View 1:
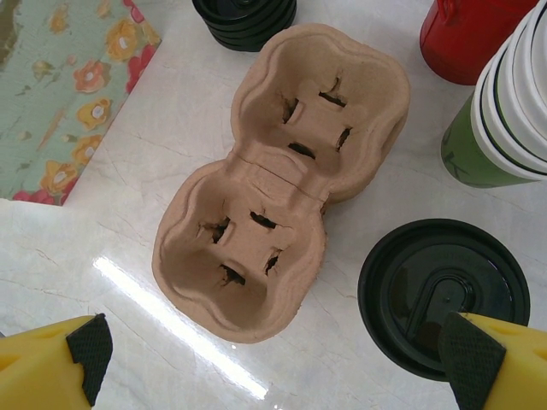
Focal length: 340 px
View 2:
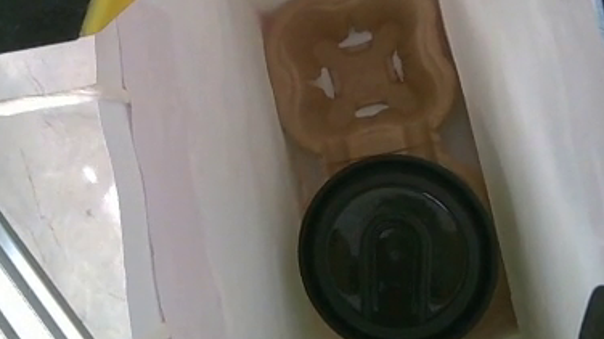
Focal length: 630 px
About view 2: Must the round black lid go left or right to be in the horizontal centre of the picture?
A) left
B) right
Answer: A)
